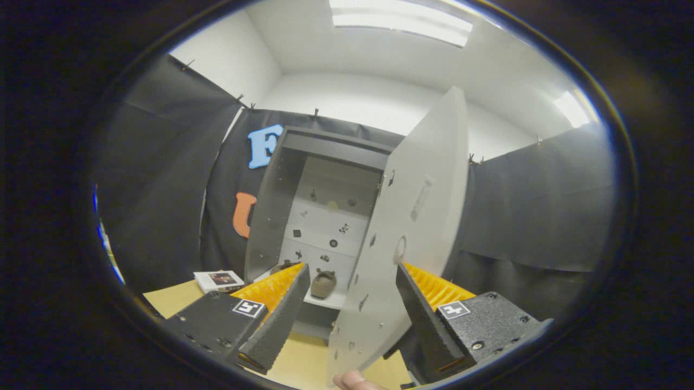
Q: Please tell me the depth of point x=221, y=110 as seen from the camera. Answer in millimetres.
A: 793 millimetres
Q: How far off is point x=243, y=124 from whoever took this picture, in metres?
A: 1.048 metres
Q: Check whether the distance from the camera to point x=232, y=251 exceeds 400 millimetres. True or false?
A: True
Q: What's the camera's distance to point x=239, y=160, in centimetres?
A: 105.4 centimetres
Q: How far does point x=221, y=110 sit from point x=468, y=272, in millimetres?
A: 2022 millimetres
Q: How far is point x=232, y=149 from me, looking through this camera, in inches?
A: 40.5 inches
